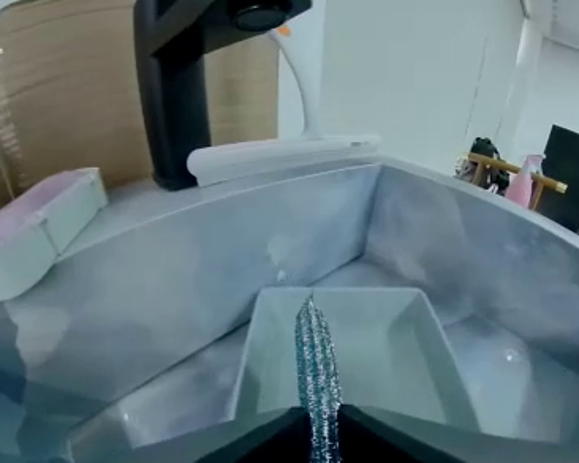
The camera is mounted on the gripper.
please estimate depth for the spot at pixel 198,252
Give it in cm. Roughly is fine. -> Approximately 17 cm.
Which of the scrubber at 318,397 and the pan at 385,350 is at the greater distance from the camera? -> The pan.
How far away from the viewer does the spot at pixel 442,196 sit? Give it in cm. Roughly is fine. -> Approximately 23 cm.
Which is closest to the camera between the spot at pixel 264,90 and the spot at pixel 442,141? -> The spot at pixel 264,90.
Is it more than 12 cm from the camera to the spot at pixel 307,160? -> Yes.
